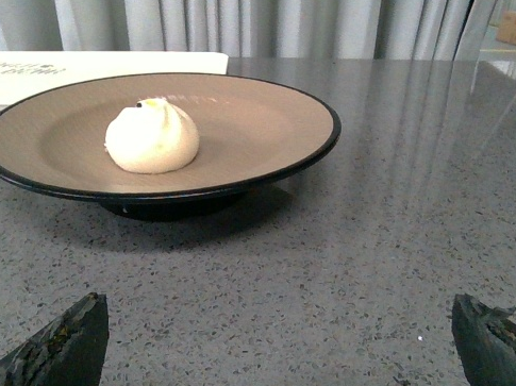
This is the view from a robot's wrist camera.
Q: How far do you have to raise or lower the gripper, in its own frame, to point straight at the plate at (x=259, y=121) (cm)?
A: down 3.3 cm
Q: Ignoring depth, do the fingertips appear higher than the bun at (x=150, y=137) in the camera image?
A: no
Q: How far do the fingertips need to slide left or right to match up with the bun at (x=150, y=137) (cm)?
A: left 5.8 cm
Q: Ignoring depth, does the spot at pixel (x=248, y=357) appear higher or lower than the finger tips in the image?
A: lower
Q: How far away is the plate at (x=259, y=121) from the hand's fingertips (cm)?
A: approx. 24.0 cm
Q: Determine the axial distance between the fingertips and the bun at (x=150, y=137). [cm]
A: approx. 15.8 cm
